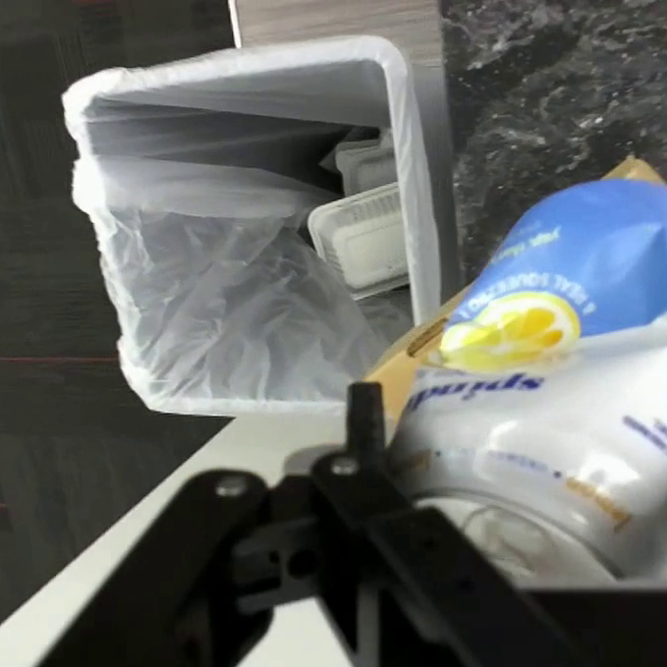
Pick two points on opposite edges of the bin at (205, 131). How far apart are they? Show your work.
True span ≈ 37.3 cm
Edge pixels: (244, 48), (286, 412)
Apparent span = √((286 − 244)² + (412 − 48)²) = 366 px
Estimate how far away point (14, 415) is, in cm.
204.8
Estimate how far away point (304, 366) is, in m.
0.821
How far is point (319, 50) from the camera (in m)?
0.656
